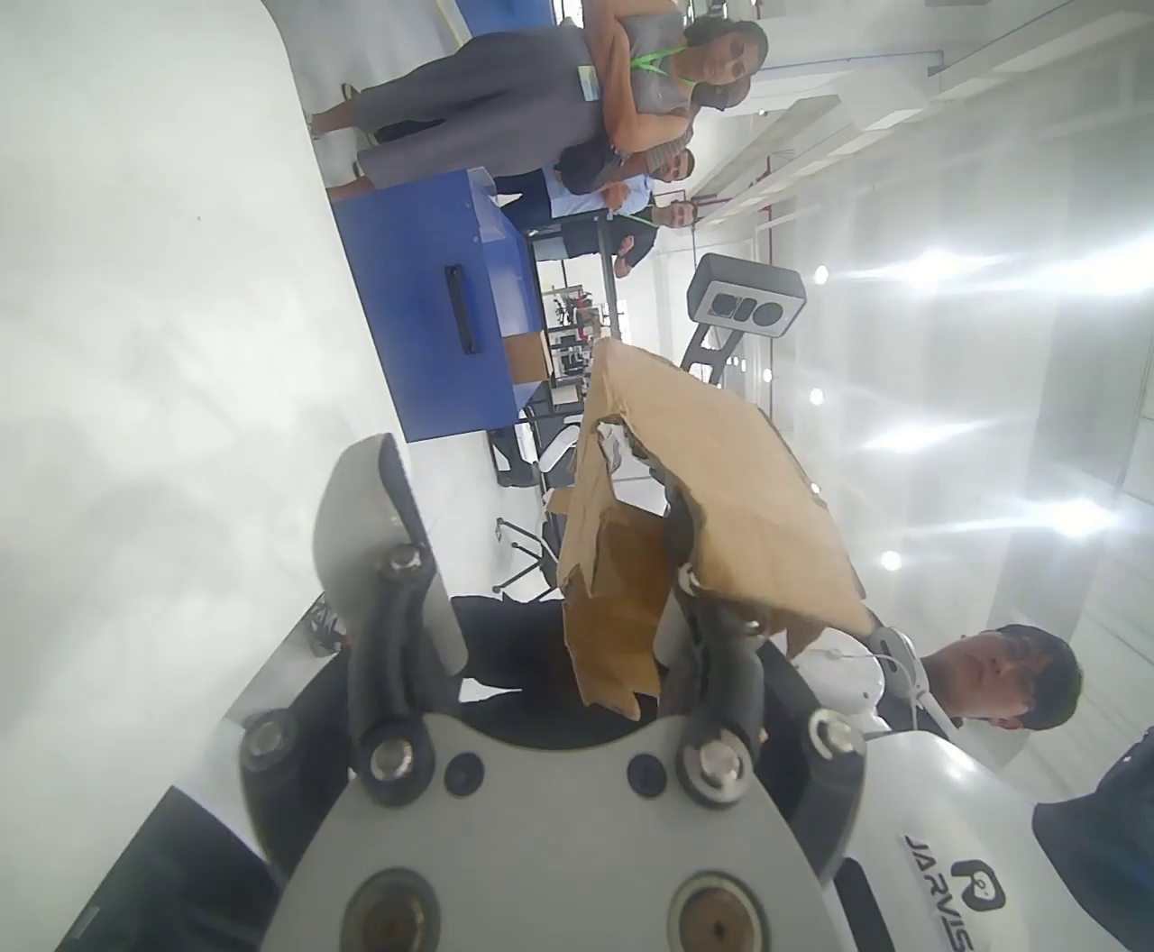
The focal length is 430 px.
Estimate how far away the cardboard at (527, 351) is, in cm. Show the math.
Real size ≈ 8.6 cm
Opposite edges: (523, 333), (534, 381)
Size in pixels = √((534 − 523)² + (381 − 333)²) = 49 px
Distance from the camera = focal length × real size / size in pixels = 430 × 8.6 / 49 = 75.5 cm
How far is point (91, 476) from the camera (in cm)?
23.4
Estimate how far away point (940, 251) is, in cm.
402.7
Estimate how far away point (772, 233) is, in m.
6.295
